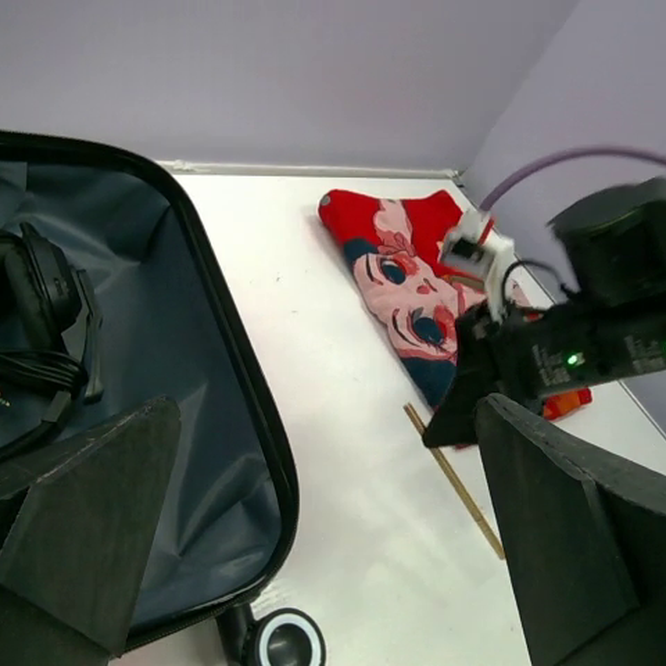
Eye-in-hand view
- Determine the axial distance between the fingertips and the luggage located at 126,228. I need it in inches. Digits only.
= 13.1
- quick check: the luggage located at 126,228 left or right of the tool tip
= left
- The gripper needs to line up with the black wheel located at 283,638; what side-to-side move does that take? I need it in inches. Digits only. Count right as positive.
= -1.5
